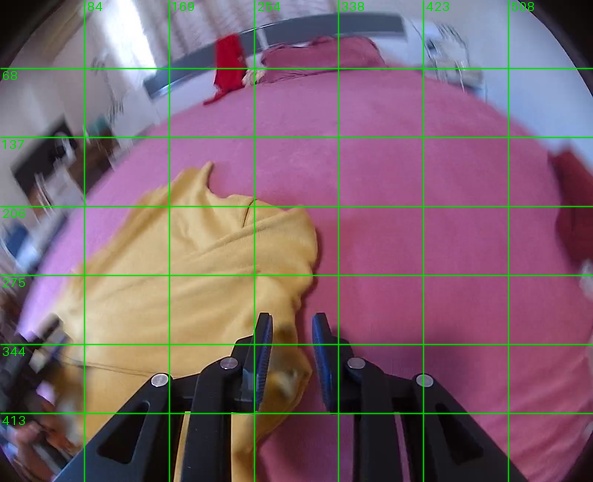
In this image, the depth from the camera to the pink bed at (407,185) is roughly 236 mm.
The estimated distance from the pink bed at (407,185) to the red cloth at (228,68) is 1438 mm.
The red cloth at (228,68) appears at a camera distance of 1025 mm.
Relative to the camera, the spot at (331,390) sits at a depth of 68 mm.
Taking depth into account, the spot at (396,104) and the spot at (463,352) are 516 mm apart.
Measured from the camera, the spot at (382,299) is 169 mm away.
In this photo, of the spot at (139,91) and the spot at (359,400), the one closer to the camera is the spot at (359,400).
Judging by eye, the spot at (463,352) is 123 mm from the camera.
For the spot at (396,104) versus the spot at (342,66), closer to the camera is the spot at (396,104).
